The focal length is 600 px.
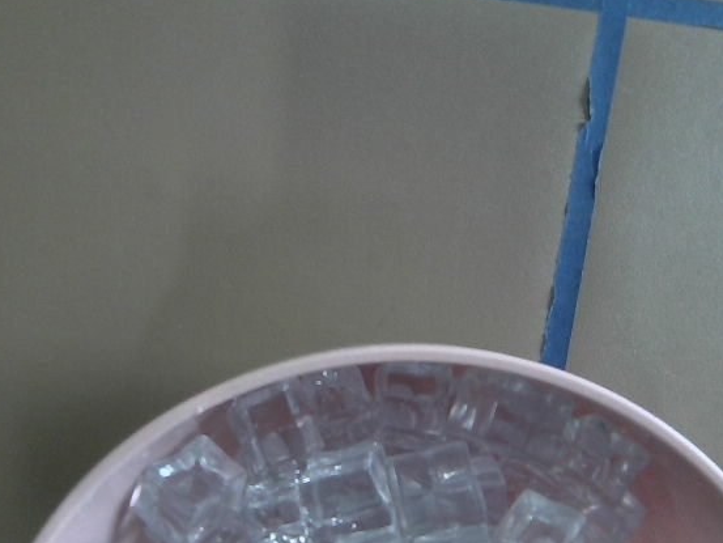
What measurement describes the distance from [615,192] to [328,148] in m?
0.109

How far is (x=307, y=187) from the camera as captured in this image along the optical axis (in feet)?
0.750

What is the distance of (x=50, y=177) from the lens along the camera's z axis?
226mm

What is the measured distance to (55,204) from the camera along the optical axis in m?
0.227

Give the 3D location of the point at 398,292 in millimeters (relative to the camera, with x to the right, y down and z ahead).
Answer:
(14, 8, 233)

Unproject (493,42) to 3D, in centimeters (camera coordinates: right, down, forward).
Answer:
(4.9, -8.5, 22.5)

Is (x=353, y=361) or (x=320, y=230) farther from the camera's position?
(x=320, y=230)

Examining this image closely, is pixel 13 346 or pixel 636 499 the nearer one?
pixel 636 499

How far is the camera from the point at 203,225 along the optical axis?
22.9 centimetres

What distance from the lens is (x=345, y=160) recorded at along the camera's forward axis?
0.748ft

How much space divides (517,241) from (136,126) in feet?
0.493

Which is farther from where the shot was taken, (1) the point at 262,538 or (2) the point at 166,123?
(2) the point at 166,123

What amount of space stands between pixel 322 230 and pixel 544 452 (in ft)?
0.363

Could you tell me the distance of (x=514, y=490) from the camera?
180mm

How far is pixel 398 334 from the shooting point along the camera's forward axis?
234mm

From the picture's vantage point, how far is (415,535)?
0.175 meters

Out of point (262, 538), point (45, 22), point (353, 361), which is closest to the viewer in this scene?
point (353, 361)

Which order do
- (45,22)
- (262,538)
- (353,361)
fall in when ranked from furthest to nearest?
1. (45,22)
2. (262,538)
3. (353,361)

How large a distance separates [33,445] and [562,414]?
7.84 inches

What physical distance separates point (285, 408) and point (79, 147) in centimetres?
12.9

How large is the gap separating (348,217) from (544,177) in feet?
0.248

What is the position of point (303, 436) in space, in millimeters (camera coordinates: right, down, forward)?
(-17, 50, 181)

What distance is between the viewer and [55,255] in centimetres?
22.8
